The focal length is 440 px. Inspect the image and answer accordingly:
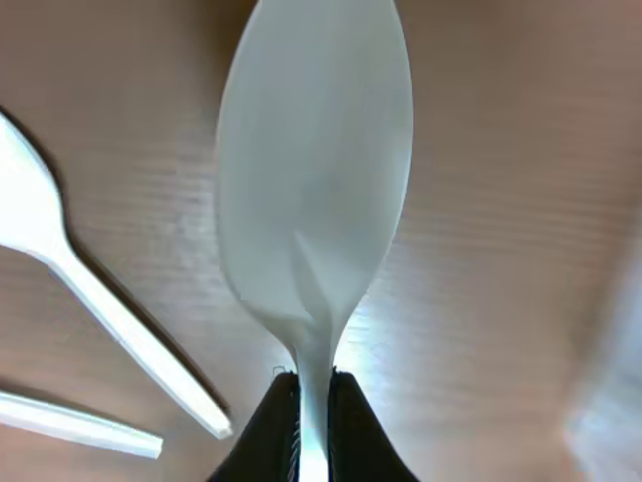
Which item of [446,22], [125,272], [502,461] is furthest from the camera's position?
[502,461]

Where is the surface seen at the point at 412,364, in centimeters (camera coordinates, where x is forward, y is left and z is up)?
(18.5, -3.9, -5.3)

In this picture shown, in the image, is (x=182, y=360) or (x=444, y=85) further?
(x=182, y=360)

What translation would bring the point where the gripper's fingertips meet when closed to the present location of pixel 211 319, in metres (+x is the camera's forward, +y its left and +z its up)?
(0.075, 0.039, 0.003)

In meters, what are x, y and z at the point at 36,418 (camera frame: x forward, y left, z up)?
(0.185, 0.125, -0.078)

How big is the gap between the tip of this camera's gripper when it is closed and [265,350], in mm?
86

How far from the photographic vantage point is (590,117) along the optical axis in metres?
0.147

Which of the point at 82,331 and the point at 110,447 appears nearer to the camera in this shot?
the point at 82,331

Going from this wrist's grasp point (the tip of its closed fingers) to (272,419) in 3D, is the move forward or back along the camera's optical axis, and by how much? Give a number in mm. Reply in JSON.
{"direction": "back", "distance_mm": 26}

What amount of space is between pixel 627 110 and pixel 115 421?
0.234 metres

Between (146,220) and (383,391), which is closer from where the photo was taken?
(146,220)

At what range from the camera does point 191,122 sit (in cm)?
14.0

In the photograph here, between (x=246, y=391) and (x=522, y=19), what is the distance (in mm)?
171

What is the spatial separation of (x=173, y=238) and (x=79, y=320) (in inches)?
2.12

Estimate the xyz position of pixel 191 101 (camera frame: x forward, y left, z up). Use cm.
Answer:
(13.7, 4.1, 4.4)

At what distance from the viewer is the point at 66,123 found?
5.39 inches

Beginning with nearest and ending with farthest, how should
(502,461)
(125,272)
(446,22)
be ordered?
(446,22), (125,272), (502,461)

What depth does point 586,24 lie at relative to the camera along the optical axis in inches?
5.33

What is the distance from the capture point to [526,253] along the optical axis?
167mm

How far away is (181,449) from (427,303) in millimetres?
131

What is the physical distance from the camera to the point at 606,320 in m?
0.182

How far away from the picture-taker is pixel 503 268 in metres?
0.169

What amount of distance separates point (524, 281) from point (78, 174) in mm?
169

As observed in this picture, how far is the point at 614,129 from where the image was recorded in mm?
149

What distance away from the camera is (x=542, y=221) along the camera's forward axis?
0.531 feet

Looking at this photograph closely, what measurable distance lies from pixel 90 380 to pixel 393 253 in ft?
0.449

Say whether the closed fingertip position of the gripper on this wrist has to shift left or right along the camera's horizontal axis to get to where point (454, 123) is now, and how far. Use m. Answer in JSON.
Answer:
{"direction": "right", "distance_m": 0.048}
